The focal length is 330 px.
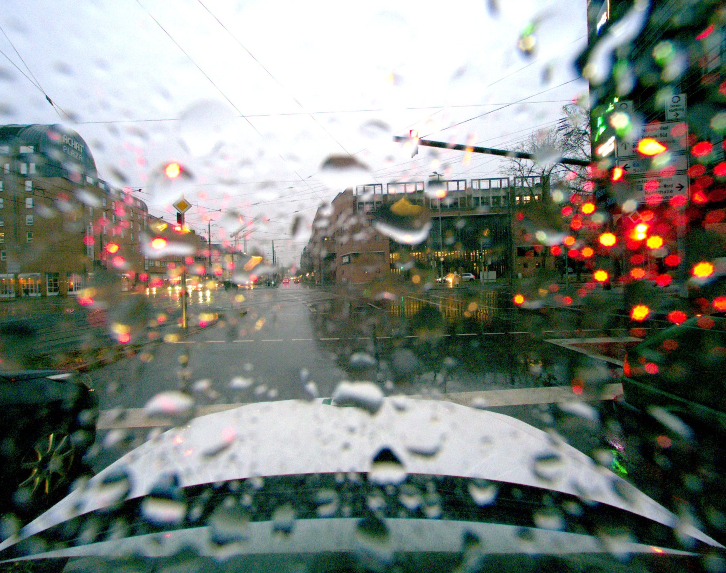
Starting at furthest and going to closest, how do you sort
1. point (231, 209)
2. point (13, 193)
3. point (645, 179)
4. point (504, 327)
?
point (13, 193)
point (645, 179)
point (231, 209)
point (504, 327)

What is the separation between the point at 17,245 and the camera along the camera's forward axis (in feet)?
160

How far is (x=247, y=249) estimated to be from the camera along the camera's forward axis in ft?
36.9

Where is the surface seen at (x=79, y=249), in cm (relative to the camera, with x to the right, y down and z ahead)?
(-4972, -642, 5436)

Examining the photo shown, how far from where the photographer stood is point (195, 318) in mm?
13133

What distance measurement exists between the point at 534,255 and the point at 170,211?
68.4 m

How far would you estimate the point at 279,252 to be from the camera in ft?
186

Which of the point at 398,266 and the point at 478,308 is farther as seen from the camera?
the point at 398,266

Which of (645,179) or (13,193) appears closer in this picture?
(645,179)

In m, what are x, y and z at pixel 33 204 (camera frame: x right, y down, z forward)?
(-53.00, -13.04, 49.13)

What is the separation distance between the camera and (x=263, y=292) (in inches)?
2215

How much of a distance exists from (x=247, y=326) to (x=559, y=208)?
13.0 m

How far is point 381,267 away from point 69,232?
181 ft

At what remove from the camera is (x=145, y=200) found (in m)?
9.67

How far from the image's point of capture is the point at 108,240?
63.3m

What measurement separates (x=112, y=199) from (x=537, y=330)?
493 inches

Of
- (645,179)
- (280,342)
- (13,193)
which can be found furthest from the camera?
(13,193)

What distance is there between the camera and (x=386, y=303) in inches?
2637

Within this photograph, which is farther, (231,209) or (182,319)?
(182,319)

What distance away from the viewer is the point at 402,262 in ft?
193

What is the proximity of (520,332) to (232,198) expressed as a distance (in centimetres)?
956

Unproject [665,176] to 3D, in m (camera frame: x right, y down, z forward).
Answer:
(10.83, -3.91, 12.29)

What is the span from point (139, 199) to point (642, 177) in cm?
1730
